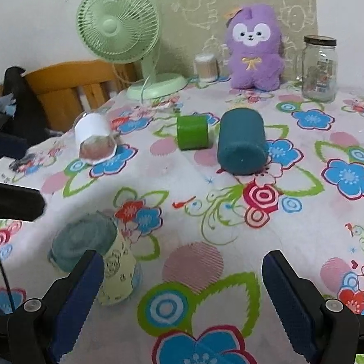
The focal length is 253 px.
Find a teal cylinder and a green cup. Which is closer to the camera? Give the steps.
Teal cylinder: pixel (242, 146), depth ≈ 29.7 cm
Green cup: pixel (193, 132), depth ≈ 36.5 cm
Comparison: 29.7 < 36.5
Closer to the camera: teal cylinder
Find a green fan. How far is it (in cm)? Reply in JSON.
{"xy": [119, 27], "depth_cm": 46.9}
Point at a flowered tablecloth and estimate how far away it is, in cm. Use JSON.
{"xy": [307, 204], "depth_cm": 26.7}
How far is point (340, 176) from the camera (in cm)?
29.0
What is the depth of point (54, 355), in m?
0.06
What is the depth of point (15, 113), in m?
0.85
